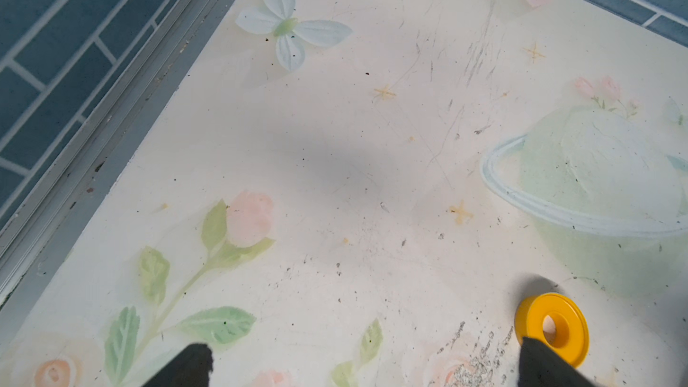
[request] Left or right: where is the yellow sealing tape roll relative to the jaws?
[reply] right
[request] How much approach distance remains between the fingertips and the yellow sealing tape roll? Measure in mm.
[reply] 132
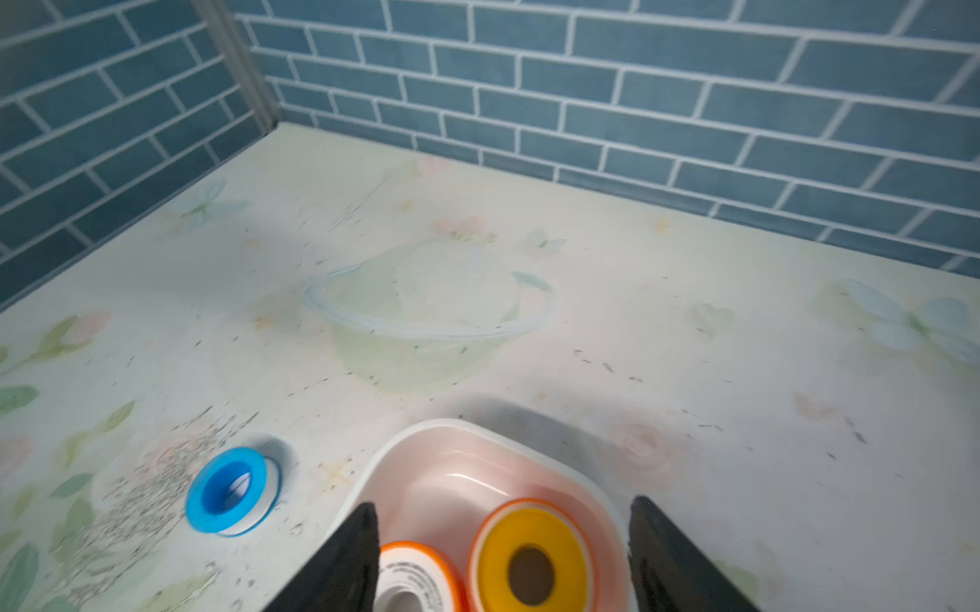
[request] Left or right: where is the blue sealing tape roll relative to the jaws?
[reply] left
[request] How much approach distance remains between the fingertips and the blue sealing tape roll? Measure in mm.
[reply] 119
